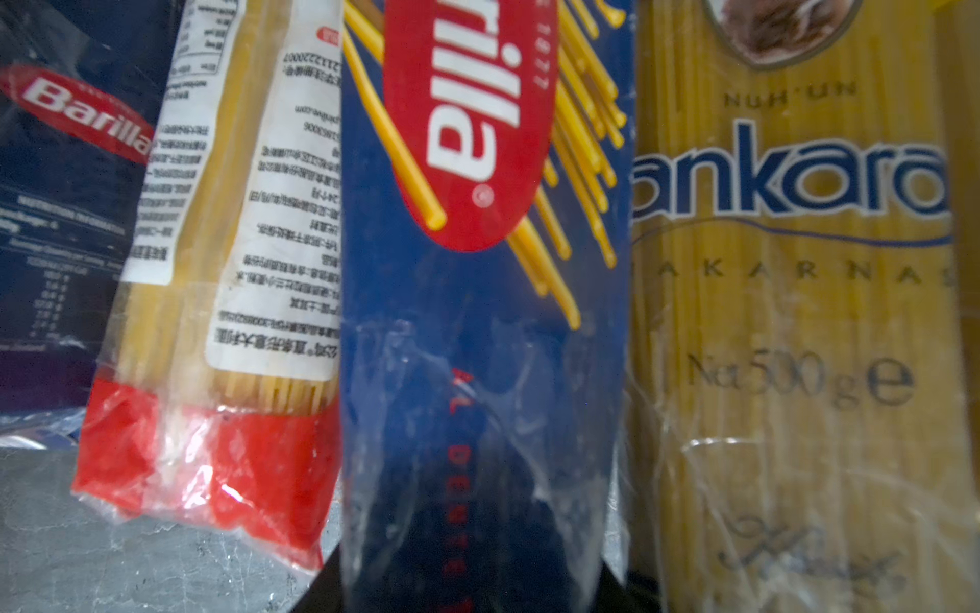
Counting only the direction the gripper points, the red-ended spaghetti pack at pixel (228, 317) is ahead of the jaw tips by 2 cm.
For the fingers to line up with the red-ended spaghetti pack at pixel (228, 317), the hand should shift 6 cm to the left.
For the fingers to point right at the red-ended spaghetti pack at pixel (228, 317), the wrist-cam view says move up.
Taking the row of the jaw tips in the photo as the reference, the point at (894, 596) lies below it.
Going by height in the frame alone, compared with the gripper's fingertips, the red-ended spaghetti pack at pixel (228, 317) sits higher.
